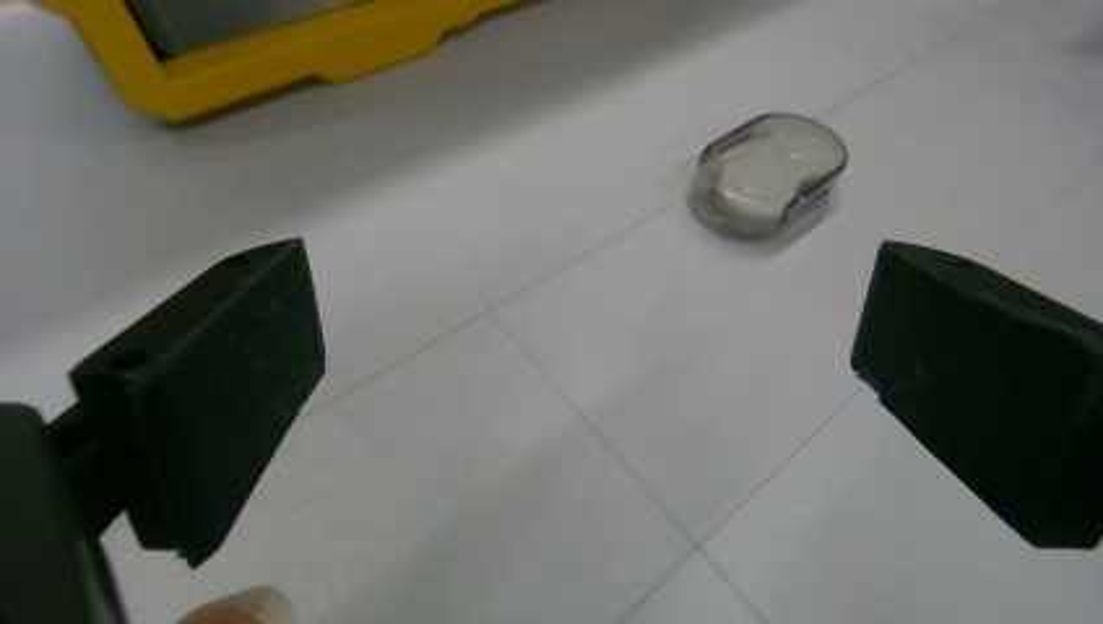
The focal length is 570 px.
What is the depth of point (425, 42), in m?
0.26
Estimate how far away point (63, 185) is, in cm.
20.8
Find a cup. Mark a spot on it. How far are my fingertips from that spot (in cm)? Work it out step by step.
Where the fingertips would meet: pixel (575, 287), depth ≈ 10.8 cm
Cup: pixel (766, 175), depth ≈ 20.4 cm
Forward = object depth - fingertip depth = 20.4 - 10.8 = 9.6 cm
Right of the fingertips ≈ 7.3 cm
Down from the fingertips ≈ -4.5 cm
Distance = sqrt(forward^2 + right^2 + down^2) = sqrt(9.6^2 + 7.3^2 + (-4.5)^2) = 12.9 cm
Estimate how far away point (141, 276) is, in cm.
18.4
